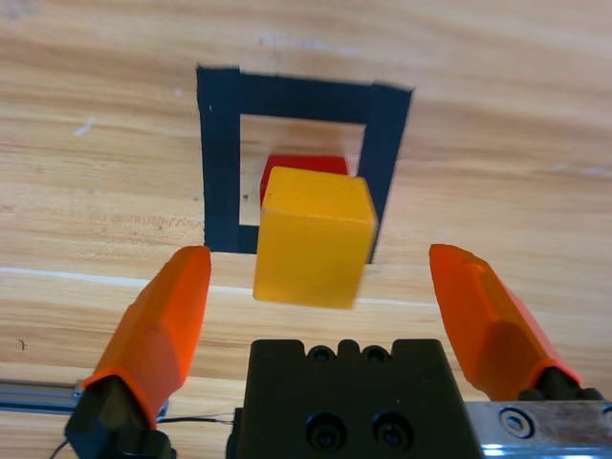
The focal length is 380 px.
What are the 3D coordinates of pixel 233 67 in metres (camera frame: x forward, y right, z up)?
(0.173, -0.033, 0.079)

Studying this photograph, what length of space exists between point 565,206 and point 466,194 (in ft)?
0.190

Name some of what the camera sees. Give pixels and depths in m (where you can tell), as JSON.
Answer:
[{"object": "red cube", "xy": [300, 166]}, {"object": "yellow cube", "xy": [313, 235], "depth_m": 0.126}, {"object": "tape square", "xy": [219, 162], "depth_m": 0.197}]

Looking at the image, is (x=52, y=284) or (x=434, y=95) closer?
(x=434, y=95)

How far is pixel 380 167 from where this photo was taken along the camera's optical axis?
0.198 metres

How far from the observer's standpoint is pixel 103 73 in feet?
0.574

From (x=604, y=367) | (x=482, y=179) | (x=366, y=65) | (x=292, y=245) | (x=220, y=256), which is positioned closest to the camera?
(x=292, y=245)

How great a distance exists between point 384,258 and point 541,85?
11.8 cm

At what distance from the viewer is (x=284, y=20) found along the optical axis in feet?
0.535

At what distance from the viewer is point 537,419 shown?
75 millimetres

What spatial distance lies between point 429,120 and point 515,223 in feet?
0.273

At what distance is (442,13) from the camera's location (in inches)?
6.34

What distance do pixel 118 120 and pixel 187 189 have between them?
0.048m

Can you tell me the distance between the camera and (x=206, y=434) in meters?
0.326

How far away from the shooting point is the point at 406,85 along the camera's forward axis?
176 millimetres

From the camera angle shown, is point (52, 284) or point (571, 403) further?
point (52, 284)

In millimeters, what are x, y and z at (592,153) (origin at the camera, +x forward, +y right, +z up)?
(192, 149, 44)

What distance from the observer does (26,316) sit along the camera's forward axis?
0.256 meters
